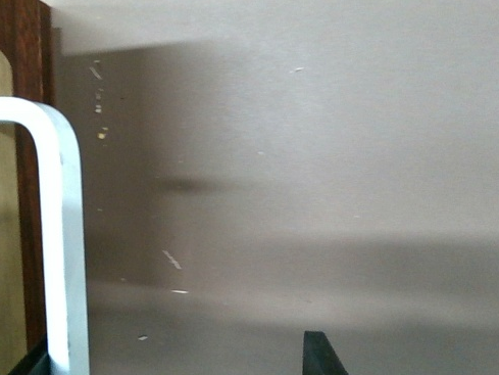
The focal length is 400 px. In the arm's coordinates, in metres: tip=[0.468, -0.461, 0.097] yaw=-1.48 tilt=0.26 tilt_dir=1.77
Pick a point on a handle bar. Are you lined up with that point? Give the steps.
Handle bar: at (62, 249)
Spot straight below the gripper: (238, 266)
Error right in the image ≈ -0.027 m
Error up in the image ≈ 0.050 m
Image right, in the arm's axes = (cos(yaw), sin(yaw)) = (cos(-1.48), sin(-1.48)) = (0.091, -0.996)
Image up, in the arm's axes = (-sin(yaw), cos(yaw)) = (0.996, 0.091)
Move = error right × image right + error up × image up = -0.027 × (0.091, -0.996) + 0.050 × (0.996, 0.091) = (0.047, 0.031) m
Target = tip + move = (0.468, -0.461) + (0.047, 0.031) = (0.515, -0.430) m
Length of the move = √(0.047² + 0.031²) = 0.056 m
Lined up (within 0.02 m)? 0.056 ≥ 0.02, so no
